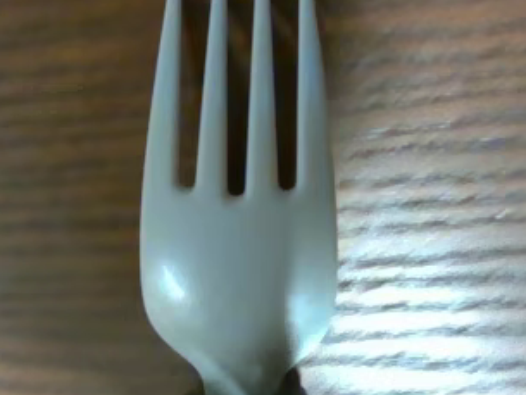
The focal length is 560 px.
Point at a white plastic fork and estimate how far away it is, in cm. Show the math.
Position in the image: (238, 250)
Edge pixels: (140, 254), (335, 254)
Apparent size = 335 − 140 = 195 px
Real size ≈ 2.7 cm
Depth = focal length × real size ÷ apparent size = 560 × 2.7 ÷ 195 = 7.8 cm
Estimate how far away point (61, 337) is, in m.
0.091
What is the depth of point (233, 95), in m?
0.074
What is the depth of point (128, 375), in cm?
9.4
